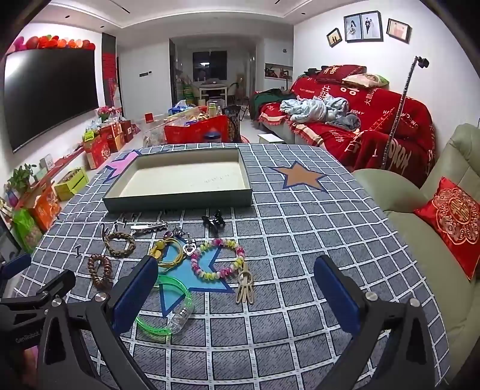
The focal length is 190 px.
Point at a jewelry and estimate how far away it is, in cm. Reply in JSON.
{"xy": [224, 272], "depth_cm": 21.3}
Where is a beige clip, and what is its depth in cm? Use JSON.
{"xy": [245, 278], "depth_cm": 21.3}
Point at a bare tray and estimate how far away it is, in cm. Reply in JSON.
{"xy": [195, 178], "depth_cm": 40.7}
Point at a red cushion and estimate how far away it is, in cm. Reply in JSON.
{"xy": [335, 73], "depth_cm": 146.3}
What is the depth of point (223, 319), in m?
0.17
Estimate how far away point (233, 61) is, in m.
4.38
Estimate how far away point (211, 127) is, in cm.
92.8
